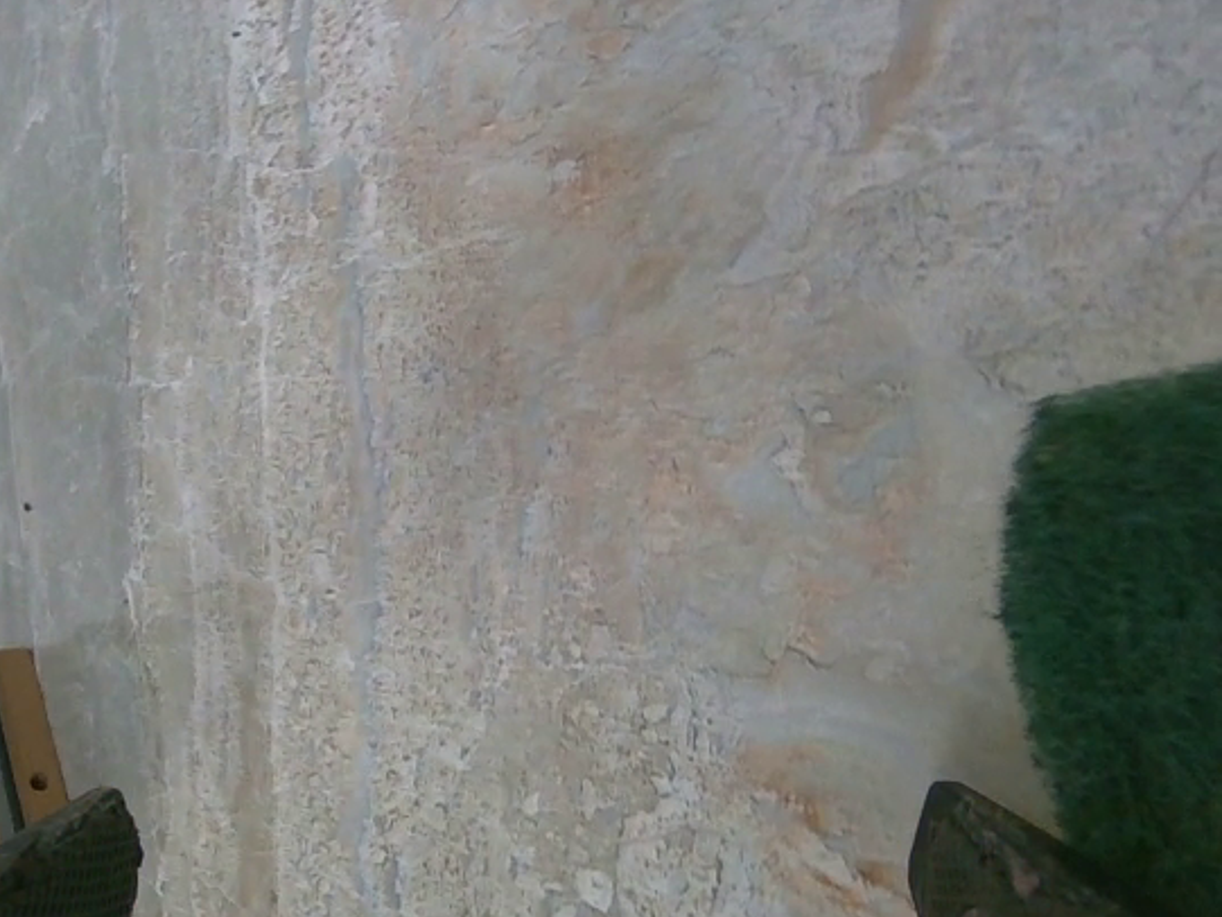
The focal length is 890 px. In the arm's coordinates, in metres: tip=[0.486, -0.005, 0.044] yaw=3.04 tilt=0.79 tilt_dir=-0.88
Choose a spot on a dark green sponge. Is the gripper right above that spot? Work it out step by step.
Dark green sponge: pixel (1114, 509)
Where the gripper would land: (669, 776)
Offset right in the picture ≈ 0.054 m
Offset up in the picture ≈ 0.034 m
Picture right, in the arm's axes = (cos(yaw), sin(yaw)) = (cos(3.04), sin(3.04)) = (-0.995, 0.101)
Picture up, in the arm's axes = (-sin(yaw), cos(yaw)) = (-0.101, -0.995)
Move = offset right × picture right + offset up × picture up = 0.054 × (-0.995, 0.101) + 0.034 × (-0.101, -0.995) = (-0.057, -0.028) m
New position = tip + move = (0.486, -0.005) + (-0.057, -0.028) = (0.429, -0.033) m
Distance to move = √((-0.057)² + (-0.028)²) = 0.064 m
Lined up (within 0.02 m)? 0.064 ≥ 0.02, so no
